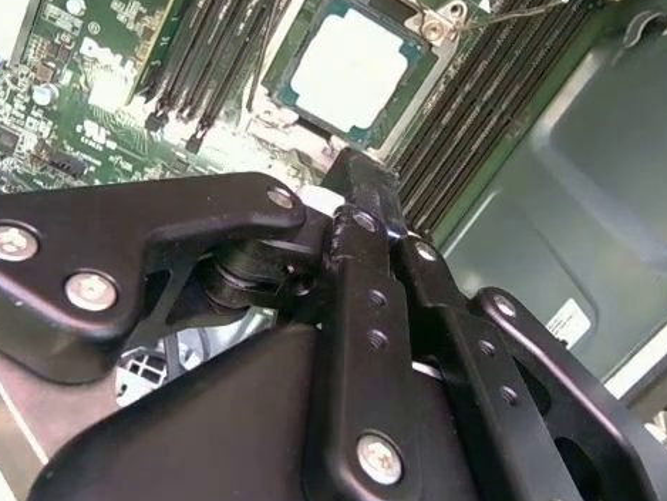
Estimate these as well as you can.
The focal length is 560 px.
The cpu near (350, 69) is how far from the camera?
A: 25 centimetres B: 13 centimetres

A

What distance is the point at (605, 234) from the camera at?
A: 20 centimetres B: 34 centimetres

A

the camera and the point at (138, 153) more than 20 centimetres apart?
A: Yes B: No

A

